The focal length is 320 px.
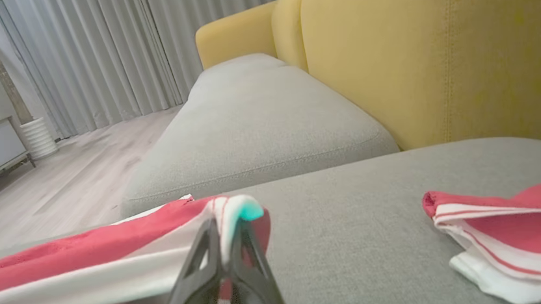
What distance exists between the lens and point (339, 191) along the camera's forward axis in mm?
359

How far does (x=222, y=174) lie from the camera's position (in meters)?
0.594

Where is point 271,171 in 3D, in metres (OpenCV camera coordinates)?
(0.001, 0.036, 0.587)

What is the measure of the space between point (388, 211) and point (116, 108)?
12.801 ft

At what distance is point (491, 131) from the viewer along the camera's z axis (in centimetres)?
55.4

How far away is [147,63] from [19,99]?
1.335 m

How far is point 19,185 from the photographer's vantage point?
223.9 cm

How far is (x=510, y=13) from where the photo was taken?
1.644 feet

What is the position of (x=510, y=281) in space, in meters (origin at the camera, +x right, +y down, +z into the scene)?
(0.143, 0.078, 0.200)

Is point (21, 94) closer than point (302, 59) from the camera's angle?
No

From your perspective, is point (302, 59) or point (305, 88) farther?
point (302, 59)

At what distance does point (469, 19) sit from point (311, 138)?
0.276m

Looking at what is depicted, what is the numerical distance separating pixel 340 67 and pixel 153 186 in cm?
66.5

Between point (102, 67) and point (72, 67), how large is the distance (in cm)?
34.2

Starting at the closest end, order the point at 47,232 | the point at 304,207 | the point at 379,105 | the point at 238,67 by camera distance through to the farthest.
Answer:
the point at 304,207, the point at 379,105, the point at 47,232, the point at 238,67

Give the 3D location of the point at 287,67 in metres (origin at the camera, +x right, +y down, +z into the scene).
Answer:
(0.065, -0.362, 1.492)

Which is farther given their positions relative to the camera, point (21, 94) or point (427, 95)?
point (21, 94)

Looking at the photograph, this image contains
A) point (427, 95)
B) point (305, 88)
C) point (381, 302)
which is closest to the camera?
point (381, 302)

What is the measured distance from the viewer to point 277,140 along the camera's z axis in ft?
2.082

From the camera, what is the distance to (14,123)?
2.567 metres

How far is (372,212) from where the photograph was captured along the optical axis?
0.308m

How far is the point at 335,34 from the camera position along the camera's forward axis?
1.021 metres

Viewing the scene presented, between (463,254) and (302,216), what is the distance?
0.137 m
